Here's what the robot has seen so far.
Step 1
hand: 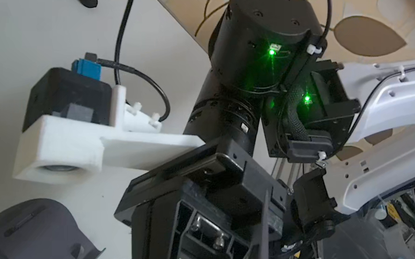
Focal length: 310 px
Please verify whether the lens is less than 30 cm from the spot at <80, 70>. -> yes
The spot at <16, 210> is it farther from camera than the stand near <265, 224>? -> yes
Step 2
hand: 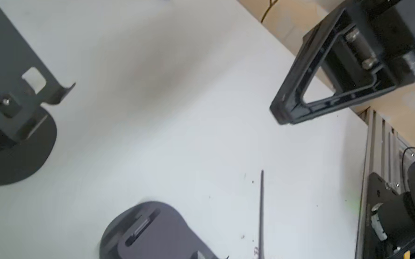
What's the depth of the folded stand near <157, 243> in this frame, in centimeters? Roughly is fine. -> 29
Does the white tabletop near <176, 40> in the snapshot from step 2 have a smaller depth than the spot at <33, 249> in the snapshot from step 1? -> no
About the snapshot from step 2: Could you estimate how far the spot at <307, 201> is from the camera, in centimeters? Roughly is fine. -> 43
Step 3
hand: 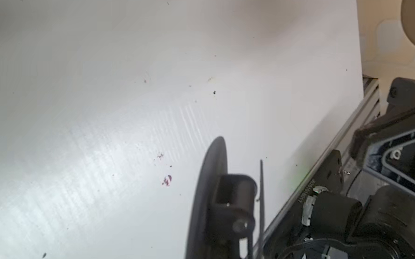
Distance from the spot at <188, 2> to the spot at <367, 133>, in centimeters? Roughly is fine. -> 16
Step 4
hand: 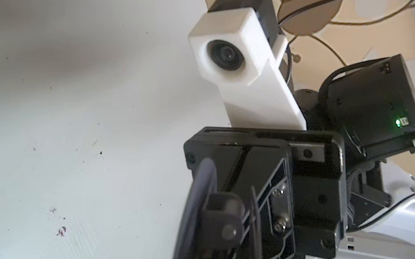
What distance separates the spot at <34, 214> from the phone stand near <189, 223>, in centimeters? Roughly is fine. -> 26
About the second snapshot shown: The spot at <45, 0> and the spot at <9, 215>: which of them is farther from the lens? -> spot at <45, 0>
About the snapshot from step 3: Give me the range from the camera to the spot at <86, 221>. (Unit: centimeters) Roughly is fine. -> 22
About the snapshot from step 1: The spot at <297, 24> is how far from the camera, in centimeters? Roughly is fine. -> 21
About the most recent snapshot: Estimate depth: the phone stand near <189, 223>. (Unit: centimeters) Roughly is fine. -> 10
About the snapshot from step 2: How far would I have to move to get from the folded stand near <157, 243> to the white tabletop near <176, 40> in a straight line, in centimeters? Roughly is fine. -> 28
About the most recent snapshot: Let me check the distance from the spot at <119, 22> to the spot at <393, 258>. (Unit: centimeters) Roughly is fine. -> 42
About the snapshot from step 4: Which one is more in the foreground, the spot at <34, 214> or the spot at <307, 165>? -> spot at <307, 165>
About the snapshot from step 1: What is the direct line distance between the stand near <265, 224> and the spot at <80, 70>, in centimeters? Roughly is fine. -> 13
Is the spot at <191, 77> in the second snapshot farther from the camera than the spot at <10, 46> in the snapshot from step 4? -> yes
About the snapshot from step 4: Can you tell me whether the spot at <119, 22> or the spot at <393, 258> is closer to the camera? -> spot at <393, 258>
